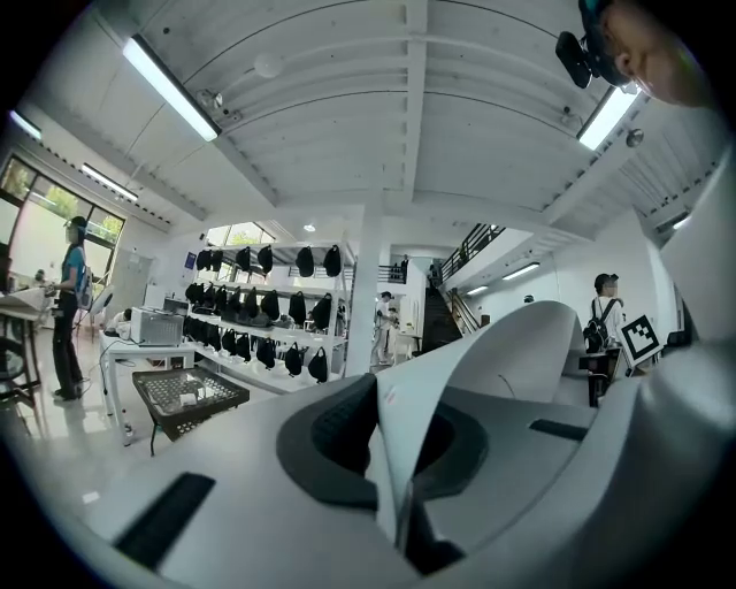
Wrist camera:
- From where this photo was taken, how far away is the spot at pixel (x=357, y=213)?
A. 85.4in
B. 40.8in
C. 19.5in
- A. 85.4in
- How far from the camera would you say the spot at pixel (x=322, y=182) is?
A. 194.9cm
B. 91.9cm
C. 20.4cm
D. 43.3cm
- A. 194.9cm
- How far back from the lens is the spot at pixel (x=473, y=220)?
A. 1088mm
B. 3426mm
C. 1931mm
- C. 1931mm
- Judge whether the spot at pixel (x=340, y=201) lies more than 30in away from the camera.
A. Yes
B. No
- A. Yes
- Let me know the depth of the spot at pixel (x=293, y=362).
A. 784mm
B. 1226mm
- B. 1226mm
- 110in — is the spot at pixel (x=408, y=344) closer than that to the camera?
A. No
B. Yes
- A. No
